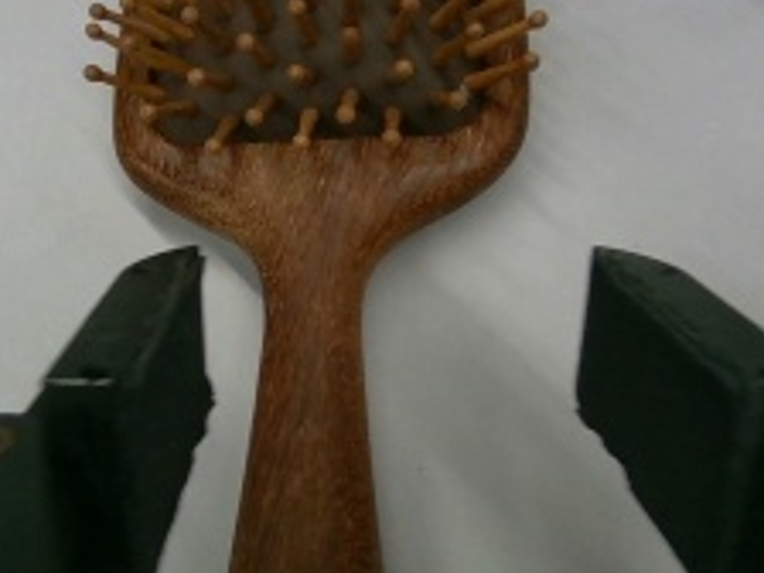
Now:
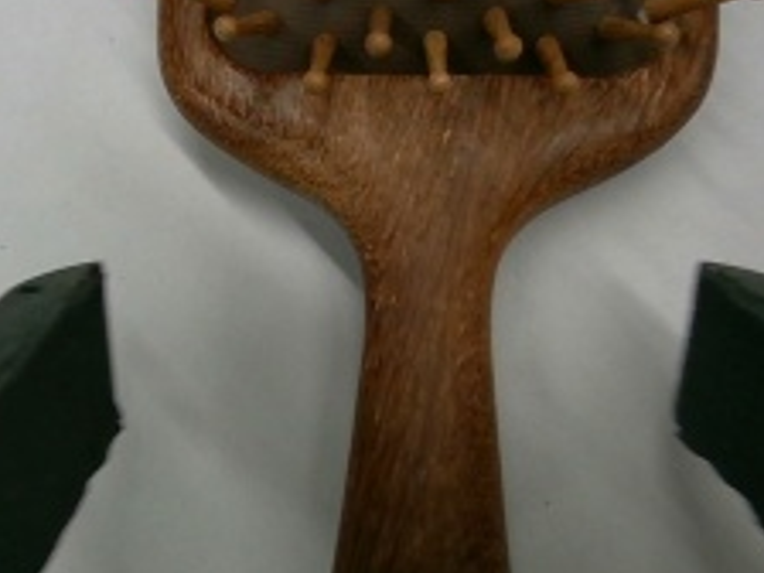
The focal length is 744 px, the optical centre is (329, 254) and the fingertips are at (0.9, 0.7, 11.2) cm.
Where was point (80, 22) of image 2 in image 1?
[60, 118]
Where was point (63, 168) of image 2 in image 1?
[46, 228]
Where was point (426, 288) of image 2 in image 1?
[305, 295]
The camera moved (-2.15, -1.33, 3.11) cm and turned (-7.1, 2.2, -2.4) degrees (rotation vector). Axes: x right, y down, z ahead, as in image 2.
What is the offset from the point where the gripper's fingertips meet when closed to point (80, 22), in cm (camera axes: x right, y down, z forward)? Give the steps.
Match in image 1: (60, 118)
Lens distortion: small
Without the rotation = (60, 118) rotated by (7.1, -2.2, 2.4) degrees = (26, 5)
Disparity in x = 26 - 80 = -54 px
Pixels from centre = 26 - 329 = -303 px
Depth = (focal length * move right - pixels from centre * move ahead) / disparity = (744 * (-2.15) - (-303) * 3.11) / (-54) = (-1599.6 - (-942.33)) / (-54) = -657.27 / (-54) = 12.2 cm
Right of the camera = (x - centre x) * depth / focal length = (80 - 329) * 12.2 / 744 = -4.1 cm
Down from the camera = (y - centre y) * depth / focal length = (22 - 254) * 12.2 / 744 = -3.8 cm
From the fingertips = (right, down, depth) - fingertips = (-4.1, -3.8, 12.2) - (0.9, 0.7, 11.2) = (-5.0, -4.5, 1.0) cm
Is that point where the fingertips would close? no
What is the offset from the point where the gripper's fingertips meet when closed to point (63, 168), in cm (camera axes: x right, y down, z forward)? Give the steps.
Match in image 1: (46, 228)
Lens distortion: small
Without the rotation = (46, 228) rotated by (7.1, -2.2, 2.4) degrees = (12, 121)
Disparity in x = 12 - 63 = -51 px
Pixels from centre = 12 - 329 = -317 px
Depth = (focal length * move right - pixels from centre * move ahead) / disparity = (744 * (-2.15) - (-317) * 3.11) / (-51) = (-1599.6 - (-985.87)) / (-51) = -613.73 / (-51) = 12.0 cm
Right of the camera = (x - centre x) * depth / focal length = (63 - 329) * 12.0 / 744 = -4.3 cm
Down from the camera = (y - centre y) * depth / focal length = (168 - 254) * 12.0 / 744 = -1.4 cm
From the fingertips = (right, down, depth) - fingertips = (-4.3, -1.4, 12.0) - (0.9, 0.7, 11.2) = (-5.2, -2.1, 0.8) cm
Is that point where the fingertips would close? no
